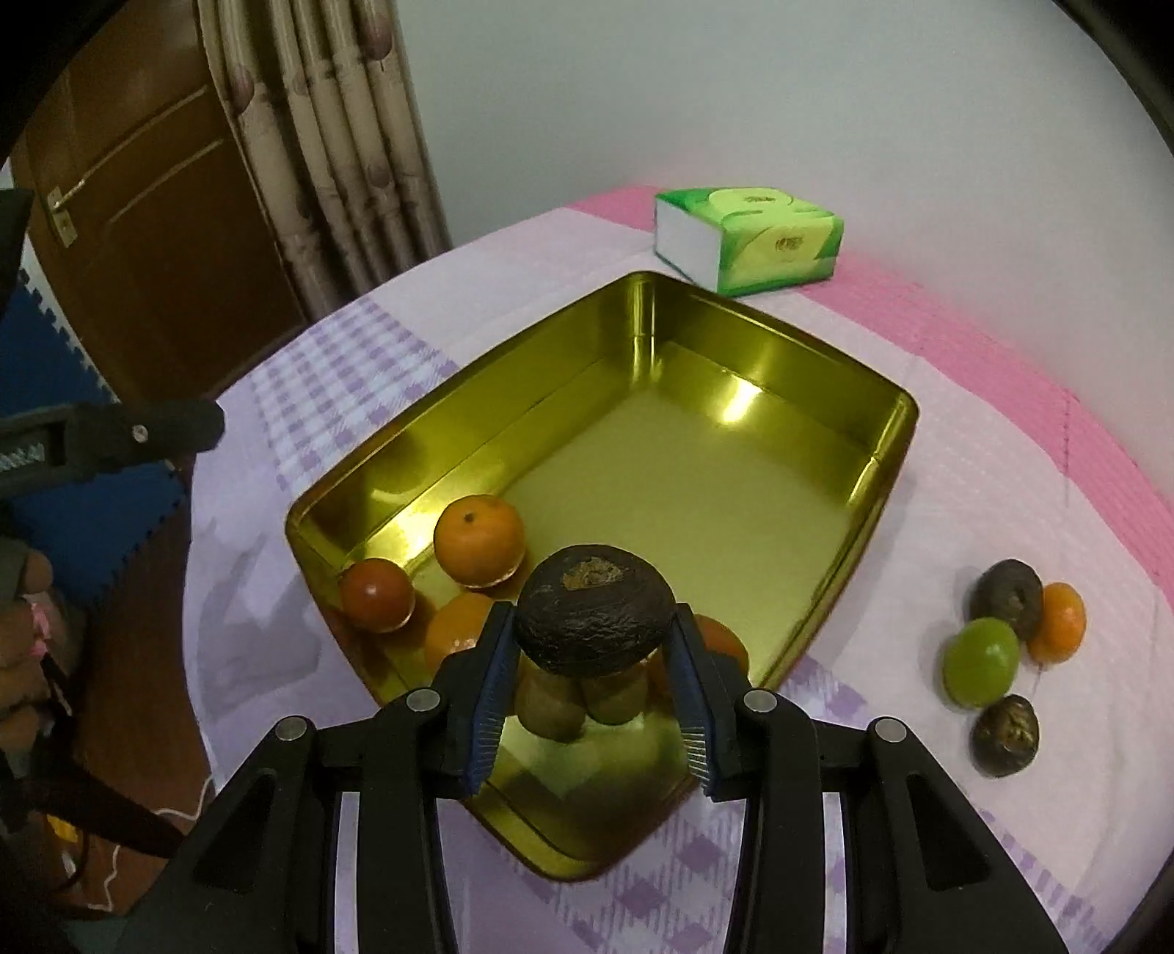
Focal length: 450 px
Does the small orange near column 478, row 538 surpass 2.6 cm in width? Yes.
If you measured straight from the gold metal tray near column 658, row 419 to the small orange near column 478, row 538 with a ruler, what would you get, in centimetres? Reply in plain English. Just about 11.6 cm.
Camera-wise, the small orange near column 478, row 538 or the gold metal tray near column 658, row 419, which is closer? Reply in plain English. Looks like the small orange.
